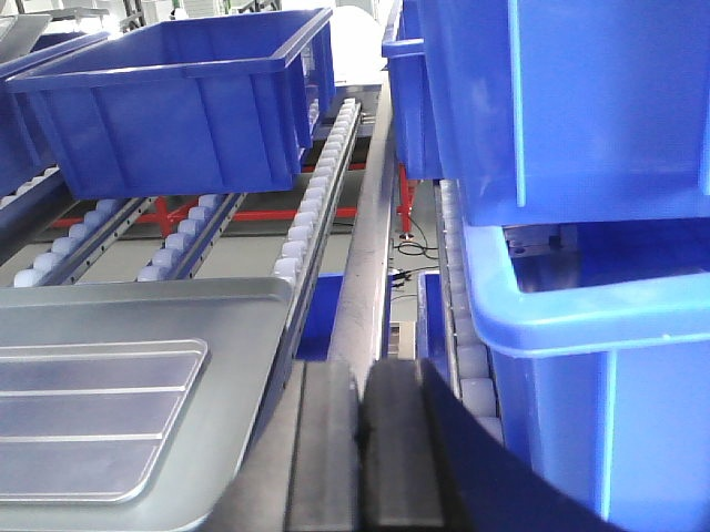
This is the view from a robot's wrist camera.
Please determine whether pixel (164, 284) is closer to the camera than pixel (535, 65). Return a boolean. false
how far pixel (321, 408) from pixel (365, 478) Roughly 0.016 m in a straight line.
Would you say pixel (365, 478) or pixel (651, 513) is farther from the camera? It would be pixel (651, 513).
How far does the camera sit from pixel (321, 408)? It's 0.091 m away.
